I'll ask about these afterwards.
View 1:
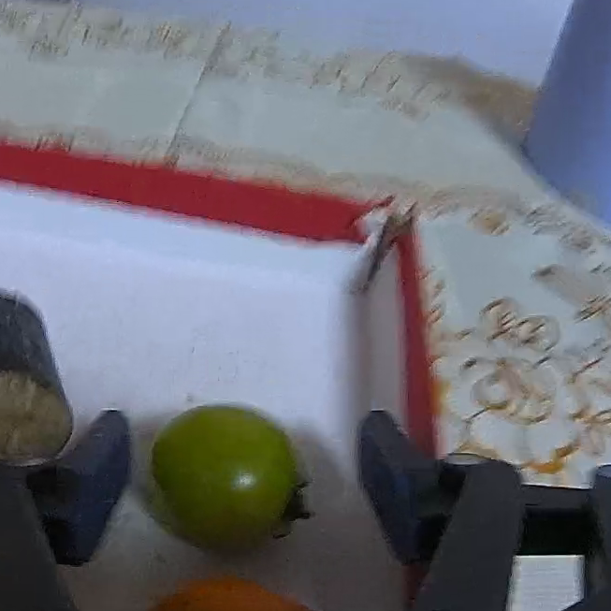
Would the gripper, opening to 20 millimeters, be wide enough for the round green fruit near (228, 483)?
no

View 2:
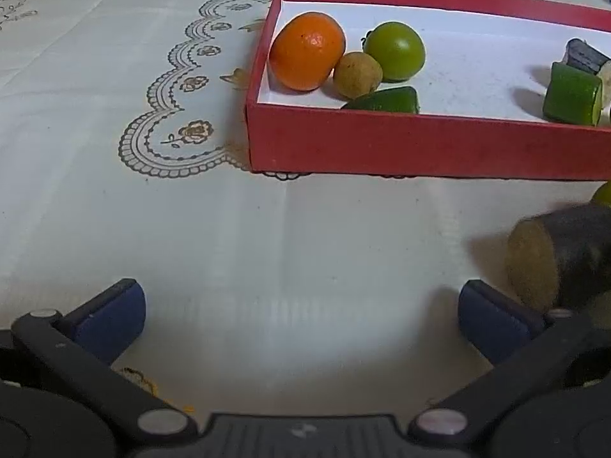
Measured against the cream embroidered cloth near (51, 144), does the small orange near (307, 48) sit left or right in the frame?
right

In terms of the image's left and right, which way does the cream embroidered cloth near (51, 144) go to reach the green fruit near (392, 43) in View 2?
right

